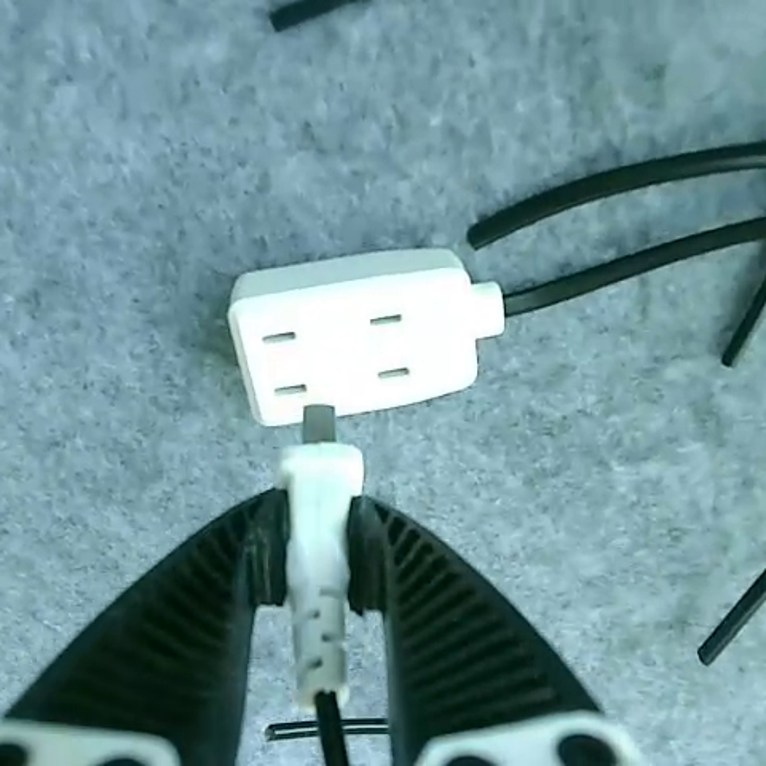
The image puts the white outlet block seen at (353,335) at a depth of 14.7 centimeters.
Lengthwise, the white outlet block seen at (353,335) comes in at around 5.8 centimeters.
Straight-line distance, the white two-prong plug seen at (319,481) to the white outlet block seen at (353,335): 3.5 centimeters.
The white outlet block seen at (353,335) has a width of 3.4 centimeters.
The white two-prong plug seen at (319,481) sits 12.6 centimeters from the camera.
